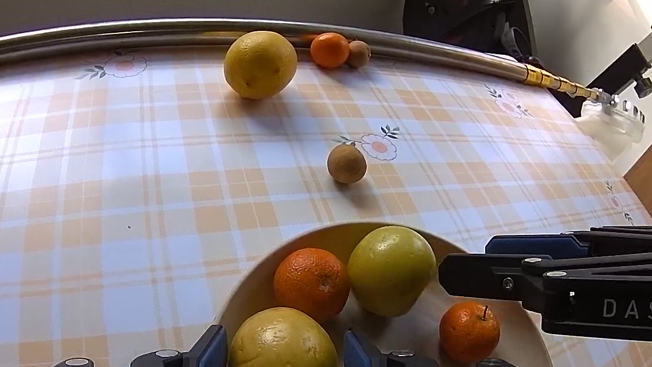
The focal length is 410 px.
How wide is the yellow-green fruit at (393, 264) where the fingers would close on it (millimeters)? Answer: approximately 39 mm
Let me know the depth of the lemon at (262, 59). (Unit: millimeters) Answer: approximately 282 mm
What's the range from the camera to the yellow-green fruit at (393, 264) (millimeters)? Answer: approximately 184 mm
